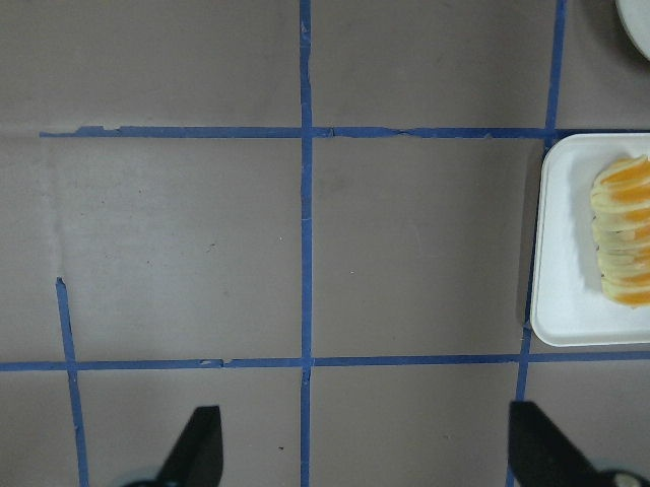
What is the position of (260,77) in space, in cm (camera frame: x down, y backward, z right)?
(-15.5, -44.0, -6.2)

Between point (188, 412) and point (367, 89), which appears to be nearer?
point (367, 89)

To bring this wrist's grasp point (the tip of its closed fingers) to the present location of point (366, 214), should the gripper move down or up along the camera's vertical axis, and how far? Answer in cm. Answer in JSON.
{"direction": "up", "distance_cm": 8.7}

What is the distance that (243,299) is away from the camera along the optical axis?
1.603 feet

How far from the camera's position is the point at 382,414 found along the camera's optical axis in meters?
0.527

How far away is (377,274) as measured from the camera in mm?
490

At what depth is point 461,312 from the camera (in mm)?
504

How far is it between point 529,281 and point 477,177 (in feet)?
0.418

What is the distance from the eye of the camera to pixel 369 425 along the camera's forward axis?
529 mm

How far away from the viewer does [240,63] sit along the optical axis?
1.430 feet

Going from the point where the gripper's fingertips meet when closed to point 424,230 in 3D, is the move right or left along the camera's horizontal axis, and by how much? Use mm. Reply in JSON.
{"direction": "right", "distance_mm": 87}

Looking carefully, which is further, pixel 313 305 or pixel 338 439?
pixel 338 439

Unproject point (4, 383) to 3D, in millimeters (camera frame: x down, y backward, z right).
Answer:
(148, -496, -341)

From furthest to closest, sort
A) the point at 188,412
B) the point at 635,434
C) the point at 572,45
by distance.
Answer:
the point at 635,434 > the point at 188,412 > the point at 572,45

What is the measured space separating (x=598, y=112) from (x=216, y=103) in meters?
0.371

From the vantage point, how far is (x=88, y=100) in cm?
43.6

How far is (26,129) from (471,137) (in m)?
0.422

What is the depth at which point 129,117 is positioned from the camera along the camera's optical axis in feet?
1.447

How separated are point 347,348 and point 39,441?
354mm

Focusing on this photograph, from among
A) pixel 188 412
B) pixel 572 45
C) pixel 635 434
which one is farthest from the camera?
pixel 635 434

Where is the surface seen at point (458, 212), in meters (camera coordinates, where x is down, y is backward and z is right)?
(-0.031, -0.479, 0.133)

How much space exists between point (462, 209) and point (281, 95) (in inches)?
8.29

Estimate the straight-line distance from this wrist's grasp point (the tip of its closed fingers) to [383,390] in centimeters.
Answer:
37.8

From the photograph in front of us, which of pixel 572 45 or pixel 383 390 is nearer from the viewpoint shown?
pixel 572 45

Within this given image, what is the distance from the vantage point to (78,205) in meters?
0.458

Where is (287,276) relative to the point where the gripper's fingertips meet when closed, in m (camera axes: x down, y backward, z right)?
(-0.024, -0.325, -0.052)

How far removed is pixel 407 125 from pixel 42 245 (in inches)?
14.86
